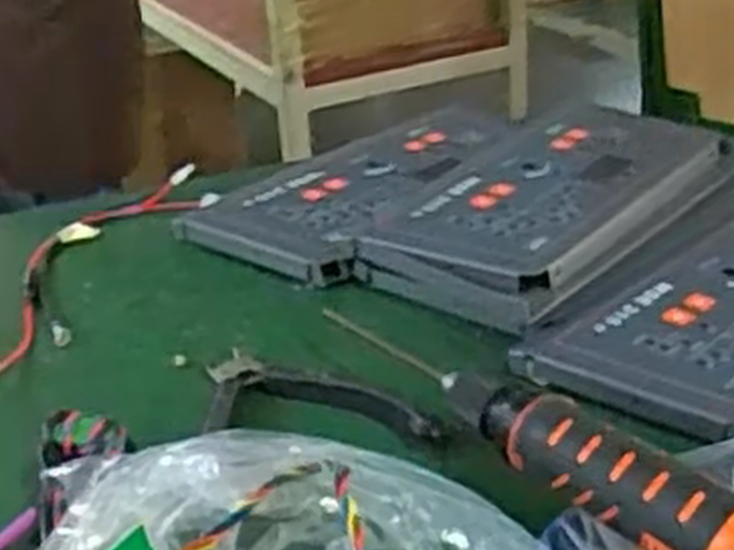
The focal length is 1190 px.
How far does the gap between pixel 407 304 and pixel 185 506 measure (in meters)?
0.259

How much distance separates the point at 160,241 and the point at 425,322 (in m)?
0.232

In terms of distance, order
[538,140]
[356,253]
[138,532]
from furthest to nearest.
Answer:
[538,140], [356,253], [138,532]

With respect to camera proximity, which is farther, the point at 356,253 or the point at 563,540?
the point at 356,253

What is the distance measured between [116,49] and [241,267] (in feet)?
3.231

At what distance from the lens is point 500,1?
6.989 feet

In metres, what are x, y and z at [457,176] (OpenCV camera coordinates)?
(0.064, -0.069, 0.842)

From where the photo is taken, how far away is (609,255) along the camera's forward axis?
740 millimetres

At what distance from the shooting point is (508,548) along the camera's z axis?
1.623ft

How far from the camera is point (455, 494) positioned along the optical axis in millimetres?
499

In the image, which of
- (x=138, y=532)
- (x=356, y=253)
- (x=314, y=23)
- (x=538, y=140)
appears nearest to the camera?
(x=138, y=532)

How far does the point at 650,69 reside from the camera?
1.722 meters

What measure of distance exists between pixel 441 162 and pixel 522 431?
37.7 cm

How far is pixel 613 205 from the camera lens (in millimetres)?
789

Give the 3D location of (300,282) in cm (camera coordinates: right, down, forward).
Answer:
(-4.4, 0.5, 79.0)

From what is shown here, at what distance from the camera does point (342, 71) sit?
2138 mm

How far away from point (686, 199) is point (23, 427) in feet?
1.485

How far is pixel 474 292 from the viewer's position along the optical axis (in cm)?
72.3

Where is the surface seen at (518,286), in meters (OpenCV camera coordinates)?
(0.091, 0.007, 0.710)

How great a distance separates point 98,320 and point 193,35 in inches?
67.06

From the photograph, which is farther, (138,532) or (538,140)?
(538,140)

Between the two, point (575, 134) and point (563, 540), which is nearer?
point (563, 540)

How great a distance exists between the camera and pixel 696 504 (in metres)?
0.478
